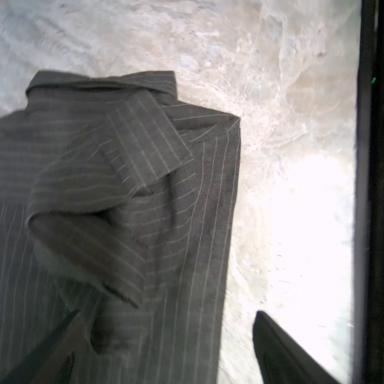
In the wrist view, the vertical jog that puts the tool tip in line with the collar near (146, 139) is 1.8 in up.
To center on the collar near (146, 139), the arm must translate left.
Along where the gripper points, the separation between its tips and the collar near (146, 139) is 5.0 in.
